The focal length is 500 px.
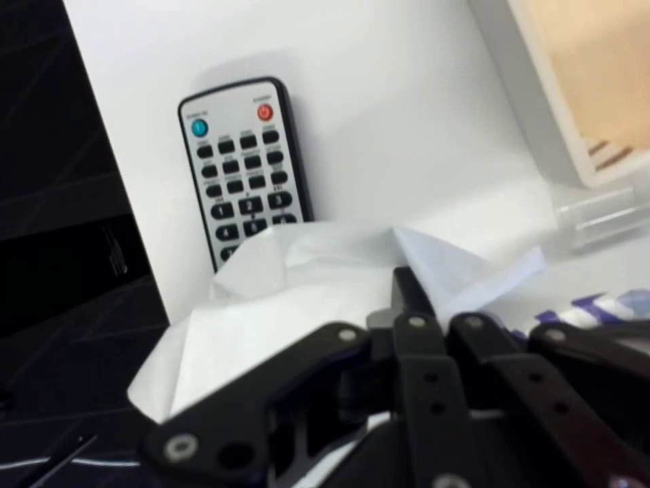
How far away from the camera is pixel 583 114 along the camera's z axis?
8.31 inches

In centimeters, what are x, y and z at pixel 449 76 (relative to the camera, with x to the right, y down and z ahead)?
(5.5, -7.4, 21.9)

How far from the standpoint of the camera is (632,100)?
0.678ft

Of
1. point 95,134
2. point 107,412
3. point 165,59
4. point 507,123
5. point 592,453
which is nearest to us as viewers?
point 592,453

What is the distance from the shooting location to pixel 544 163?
204 mm

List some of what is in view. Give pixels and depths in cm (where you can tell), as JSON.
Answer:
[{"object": "remote", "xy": [246, 162], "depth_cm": 22.0}, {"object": "white wipe", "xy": [293, 297]}]

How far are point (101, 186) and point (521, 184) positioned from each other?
1.073m

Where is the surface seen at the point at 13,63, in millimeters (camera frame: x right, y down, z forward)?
(-694, -403, 1110)

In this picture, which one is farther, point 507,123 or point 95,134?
point 95,134

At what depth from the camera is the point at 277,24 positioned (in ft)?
0.749

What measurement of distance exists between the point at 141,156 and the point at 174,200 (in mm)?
28

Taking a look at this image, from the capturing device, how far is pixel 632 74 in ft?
0.673

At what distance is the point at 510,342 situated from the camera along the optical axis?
0.393 ft

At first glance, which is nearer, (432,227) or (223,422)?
(223,422)

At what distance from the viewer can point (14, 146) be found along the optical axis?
3.751 ft

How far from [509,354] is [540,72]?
91 mm

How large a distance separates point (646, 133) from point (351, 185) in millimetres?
119

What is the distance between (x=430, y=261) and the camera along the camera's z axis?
0.540ft
